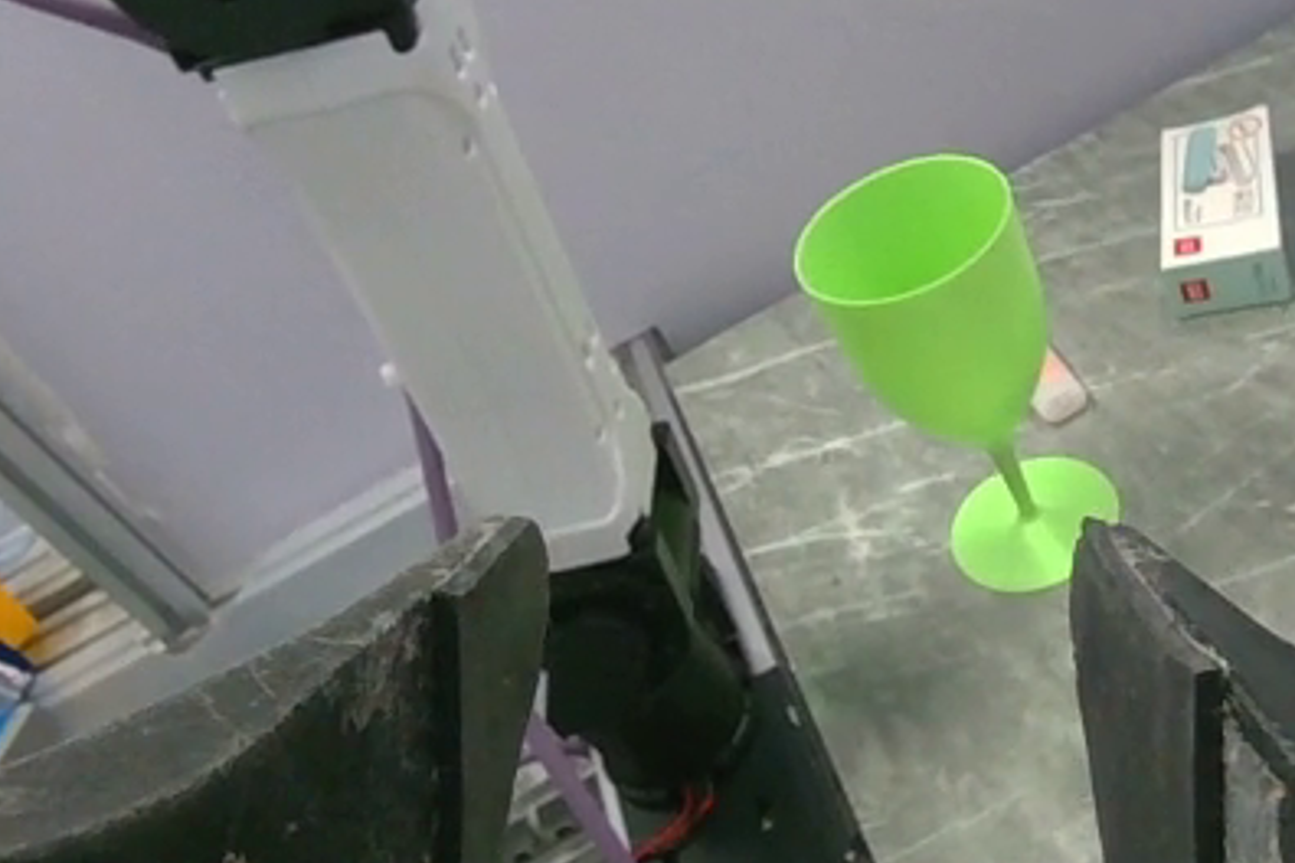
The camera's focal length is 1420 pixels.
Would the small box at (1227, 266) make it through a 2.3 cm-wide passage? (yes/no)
no
